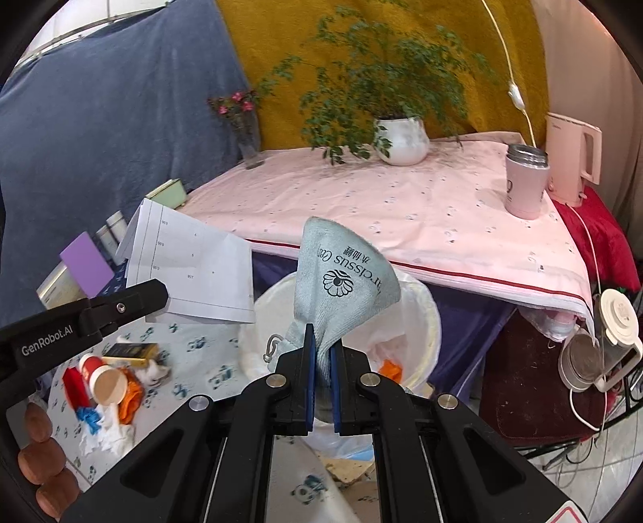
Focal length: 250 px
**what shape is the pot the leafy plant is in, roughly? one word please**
round

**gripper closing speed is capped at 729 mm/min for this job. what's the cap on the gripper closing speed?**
it's capped at 729 mm/min.

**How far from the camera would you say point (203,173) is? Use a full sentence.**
In camera coordinates, point (203,173) has a depth of 110.5 cm.

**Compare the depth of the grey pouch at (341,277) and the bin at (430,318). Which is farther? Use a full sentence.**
Of the grey pouch at (341,277) and the bin at (430,318), the one farther from the camera is the bin.

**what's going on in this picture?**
a gripper is holding a small pale fabric pouch in front of a cluttered table, with a lined bin, a potted plant and a pink kettle around it.

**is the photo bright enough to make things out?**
yes, it's well lit and most things are easy to see.

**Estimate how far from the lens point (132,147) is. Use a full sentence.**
From the viewpoint of this photo, point (132,147) is 75.5 cm away.

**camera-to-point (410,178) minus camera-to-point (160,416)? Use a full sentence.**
Subtracting the depth of point (160,416) from that of point (410,178) gives 30.2 cm.

